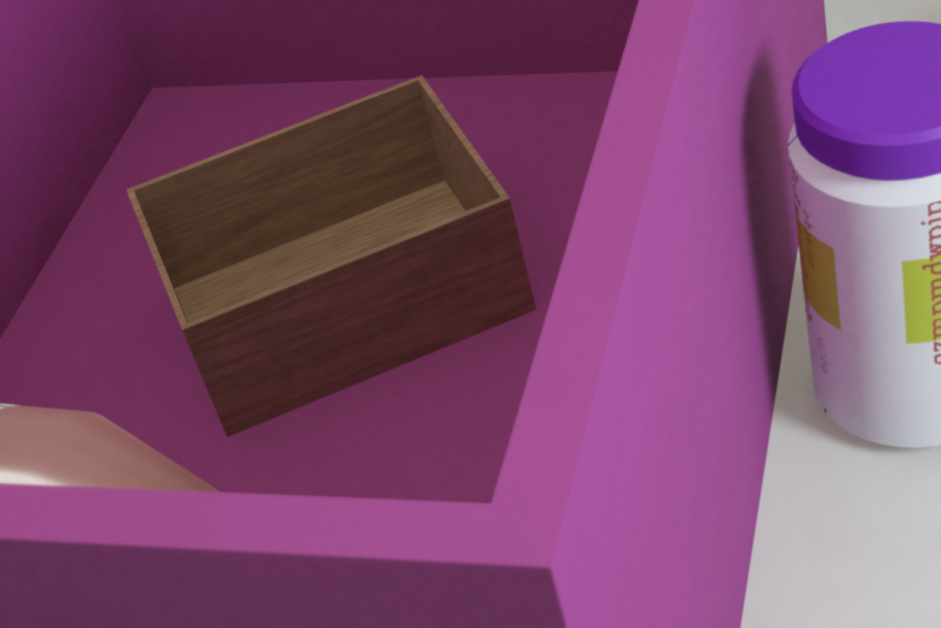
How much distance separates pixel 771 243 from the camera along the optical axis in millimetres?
541

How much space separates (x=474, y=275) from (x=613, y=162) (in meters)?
0.211

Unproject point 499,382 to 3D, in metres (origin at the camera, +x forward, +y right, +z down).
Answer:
(0.578, 0.010, 0.022)

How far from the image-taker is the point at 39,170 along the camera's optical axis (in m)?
0.675

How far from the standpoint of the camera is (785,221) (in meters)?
0.571

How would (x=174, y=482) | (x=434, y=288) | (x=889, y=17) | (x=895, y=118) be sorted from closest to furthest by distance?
(x=174, y=482), (x=895, y=118), (x=434, y=288), (x=889, y=17)

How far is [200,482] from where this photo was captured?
1.335ft

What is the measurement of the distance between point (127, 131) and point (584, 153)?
0.202 m

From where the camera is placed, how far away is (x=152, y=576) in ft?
1.064

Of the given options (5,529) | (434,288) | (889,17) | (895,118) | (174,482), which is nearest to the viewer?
(5,529)

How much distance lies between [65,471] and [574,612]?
13.7cm

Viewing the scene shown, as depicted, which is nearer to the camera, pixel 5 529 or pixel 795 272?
pixel 5 529

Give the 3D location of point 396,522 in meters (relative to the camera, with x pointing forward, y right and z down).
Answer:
(0.310, -0.013, 0.037)

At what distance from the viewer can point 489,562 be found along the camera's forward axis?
299 millimetres

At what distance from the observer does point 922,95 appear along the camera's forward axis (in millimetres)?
458

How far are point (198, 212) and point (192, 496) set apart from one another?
1.043 ft

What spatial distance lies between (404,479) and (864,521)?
14.2 centimetres

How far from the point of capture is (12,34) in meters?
0.657

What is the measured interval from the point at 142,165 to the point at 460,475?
0.783ft

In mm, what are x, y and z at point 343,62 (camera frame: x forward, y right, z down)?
(727, -52, -104)

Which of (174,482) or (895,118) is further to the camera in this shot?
(895,118)

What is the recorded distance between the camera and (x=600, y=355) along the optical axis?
0.331 meters
